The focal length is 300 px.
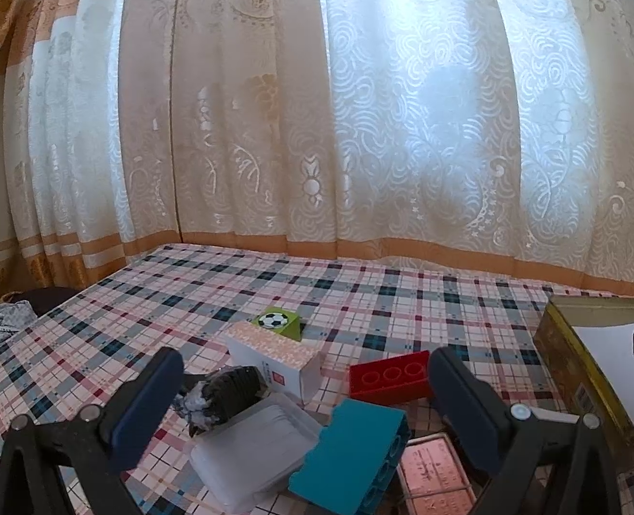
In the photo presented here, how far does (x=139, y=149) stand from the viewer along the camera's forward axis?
0.457 meters

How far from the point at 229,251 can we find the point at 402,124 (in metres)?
0.353

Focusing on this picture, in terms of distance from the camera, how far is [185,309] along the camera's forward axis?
327 mm

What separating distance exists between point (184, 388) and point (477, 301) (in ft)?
1.119

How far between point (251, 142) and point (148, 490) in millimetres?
452

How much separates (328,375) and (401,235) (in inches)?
10.92

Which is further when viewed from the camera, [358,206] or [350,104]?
[358,206]

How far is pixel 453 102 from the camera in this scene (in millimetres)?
331

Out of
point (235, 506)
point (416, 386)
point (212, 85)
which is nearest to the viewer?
point (235, 506)

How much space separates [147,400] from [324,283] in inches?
13.01

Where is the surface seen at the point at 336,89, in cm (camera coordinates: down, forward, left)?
(-22.4, 34.7, -2.9)

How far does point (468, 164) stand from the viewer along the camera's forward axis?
0.351 meters

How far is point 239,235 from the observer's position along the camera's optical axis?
0.505 metres

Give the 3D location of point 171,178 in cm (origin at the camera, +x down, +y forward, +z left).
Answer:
(-15.0, 49.3, 27.2)

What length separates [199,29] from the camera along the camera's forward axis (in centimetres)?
35.6

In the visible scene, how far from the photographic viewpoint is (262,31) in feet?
1.129

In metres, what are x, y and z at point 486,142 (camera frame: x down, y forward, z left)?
(-0.152, 0.322, -0.226)

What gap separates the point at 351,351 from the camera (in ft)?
0.845

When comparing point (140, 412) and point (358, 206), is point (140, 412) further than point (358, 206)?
No

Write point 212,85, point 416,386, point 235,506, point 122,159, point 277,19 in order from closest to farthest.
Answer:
point 235,506
point 416,386
point 277,19
point 212,85
point 122,159

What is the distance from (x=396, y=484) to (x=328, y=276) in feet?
0.999

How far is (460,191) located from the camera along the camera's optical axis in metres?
0.374

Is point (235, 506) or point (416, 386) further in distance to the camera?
point (416, 386)
